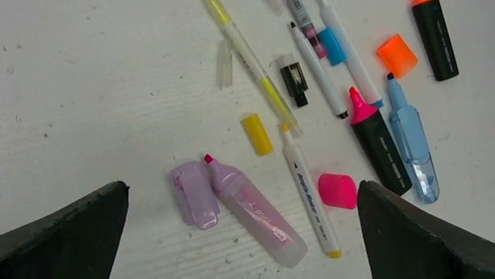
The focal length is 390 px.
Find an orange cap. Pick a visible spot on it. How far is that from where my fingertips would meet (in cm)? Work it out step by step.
Where the fingertips would meet: at (247, 189), depth ≈ 14.8 cm
Orange cap: at (398, 58), depth ≈ 33.6 cm
Forward = object depth - fingertip depth = 33.6 - 14.8 = 18.8 cm
Right of the fingertips ≈ 12.1 cm
Down from the fingertips ≈ -8.3 cm
Distance = √(forward² + right² + down²) = √(18.8² + 12.1² + (-8.3)²) = 23.8 cm
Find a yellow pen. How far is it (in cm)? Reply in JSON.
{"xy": [268, 90], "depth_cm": 29.2}
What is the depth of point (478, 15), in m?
0.388
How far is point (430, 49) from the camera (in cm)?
35.2
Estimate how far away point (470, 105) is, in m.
0.372
